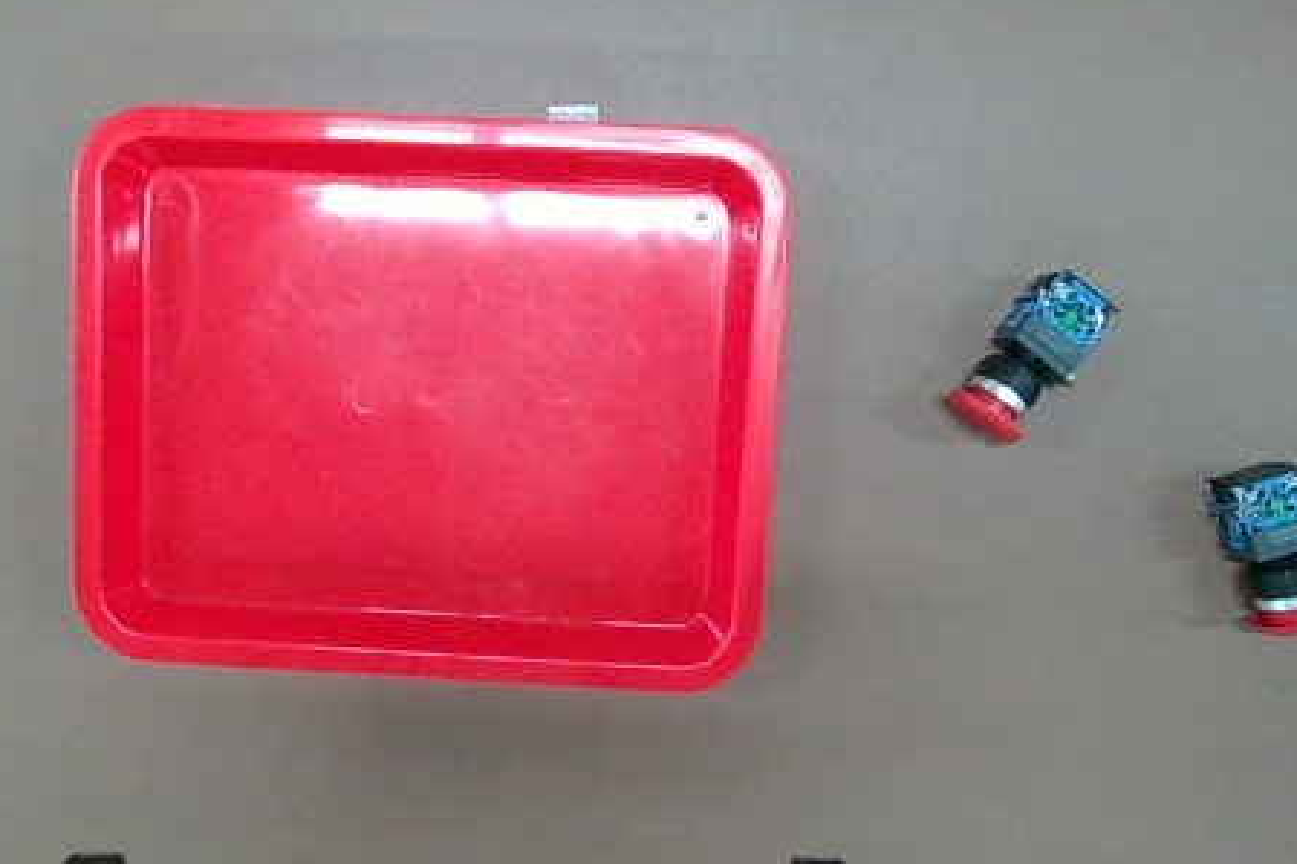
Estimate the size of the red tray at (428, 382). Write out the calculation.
Real size ≈ 32.9 cm
Opposite edges: (76, 380), (774, 414)
Size in pixels = √((774 − 76)² + (414 − 380)²) = 699 px
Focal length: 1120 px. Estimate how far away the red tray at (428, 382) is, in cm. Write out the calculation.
Distance = focal length × real size / size in pixels = 1120 × 32.9 / 699 = 52.7 cm
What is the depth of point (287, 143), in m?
0.521
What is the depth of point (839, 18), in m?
0.525
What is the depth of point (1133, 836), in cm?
57.0
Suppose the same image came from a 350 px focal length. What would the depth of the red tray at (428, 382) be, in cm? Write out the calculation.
Distance = focal length × real size / size in pixels = 350 × 32.9 / 699 = 16.5 cm
